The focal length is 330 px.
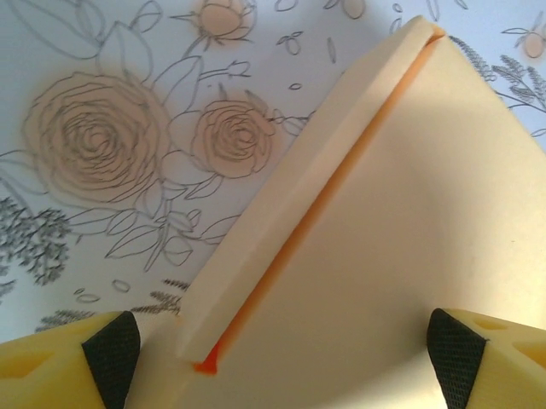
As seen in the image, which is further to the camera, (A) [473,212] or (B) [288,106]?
(B) [288,106]

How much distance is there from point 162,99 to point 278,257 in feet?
0.209

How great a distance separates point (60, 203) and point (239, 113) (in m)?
0.062

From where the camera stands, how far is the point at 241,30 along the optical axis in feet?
0.357

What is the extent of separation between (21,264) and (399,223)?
11.0 centimetres

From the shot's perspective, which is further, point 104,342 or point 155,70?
point 155,70

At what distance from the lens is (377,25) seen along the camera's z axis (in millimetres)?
123

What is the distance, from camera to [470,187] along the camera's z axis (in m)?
0.094

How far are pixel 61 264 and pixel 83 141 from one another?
0.038 metres

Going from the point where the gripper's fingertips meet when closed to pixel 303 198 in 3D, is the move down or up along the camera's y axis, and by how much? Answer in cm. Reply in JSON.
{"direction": "up", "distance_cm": 3.6}

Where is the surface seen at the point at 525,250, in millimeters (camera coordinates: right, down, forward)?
(78, 14, 103)

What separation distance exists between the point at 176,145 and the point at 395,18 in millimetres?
95

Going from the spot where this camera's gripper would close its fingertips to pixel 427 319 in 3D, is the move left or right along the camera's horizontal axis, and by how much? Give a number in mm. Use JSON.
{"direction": "right", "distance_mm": 43}

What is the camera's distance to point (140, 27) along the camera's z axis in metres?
0.100

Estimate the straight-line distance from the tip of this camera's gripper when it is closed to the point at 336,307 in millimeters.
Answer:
18

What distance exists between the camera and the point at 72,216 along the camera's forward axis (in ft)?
0.330

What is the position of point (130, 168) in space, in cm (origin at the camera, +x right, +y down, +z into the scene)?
(-4.5, -1.2, 10.4)

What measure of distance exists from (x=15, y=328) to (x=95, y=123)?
0.066 meters

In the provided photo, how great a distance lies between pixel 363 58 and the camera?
0.368 ft

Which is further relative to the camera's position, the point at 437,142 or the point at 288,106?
the point at 288,106

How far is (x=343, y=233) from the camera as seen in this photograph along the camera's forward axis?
0.084 metres

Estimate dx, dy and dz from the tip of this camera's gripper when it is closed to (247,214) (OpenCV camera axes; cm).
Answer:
(-1.1, -3.1, 1.5)

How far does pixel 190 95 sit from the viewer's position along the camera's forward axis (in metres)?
0.107

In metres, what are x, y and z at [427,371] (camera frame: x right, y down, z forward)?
(0.047, 0.051, 0.101)

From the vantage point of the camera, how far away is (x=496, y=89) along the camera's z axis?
0.466 ft
